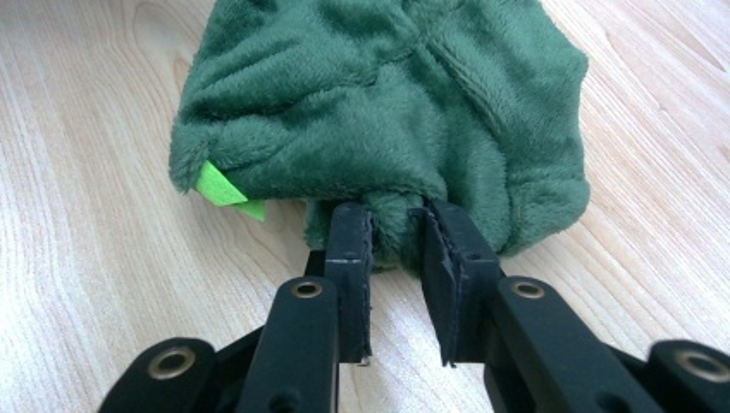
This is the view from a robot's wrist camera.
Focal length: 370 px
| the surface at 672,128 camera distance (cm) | 20 |
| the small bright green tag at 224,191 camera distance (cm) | 9 |
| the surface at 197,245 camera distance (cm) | 14 |
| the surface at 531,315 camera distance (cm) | 6 |
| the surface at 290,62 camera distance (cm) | 10 |
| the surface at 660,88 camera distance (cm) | 21 |
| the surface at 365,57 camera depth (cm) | 10 |
